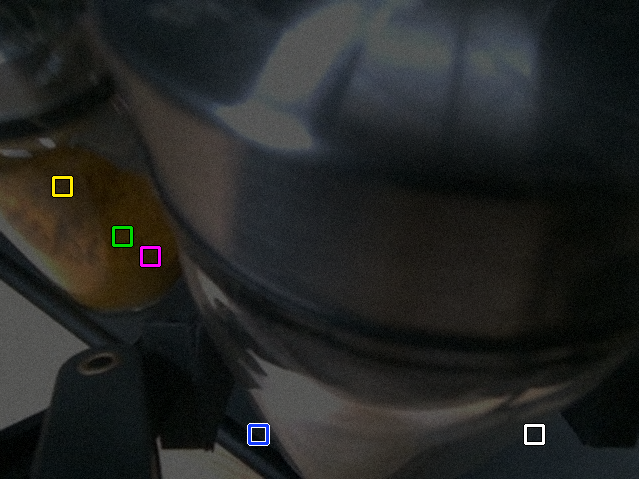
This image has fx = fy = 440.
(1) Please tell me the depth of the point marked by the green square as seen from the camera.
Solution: 5.8 inches
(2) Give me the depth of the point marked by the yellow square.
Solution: 5.1 inches
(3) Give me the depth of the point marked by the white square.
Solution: 5.8 inches
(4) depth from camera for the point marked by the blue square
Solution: 5.8 inches
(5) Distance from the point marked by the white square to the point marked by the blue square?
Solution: 3.7 inches
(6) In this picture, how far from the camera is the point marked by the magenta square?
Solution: 6.4 inches
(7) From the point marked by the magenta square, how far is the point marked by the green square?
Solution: 0.7 inches
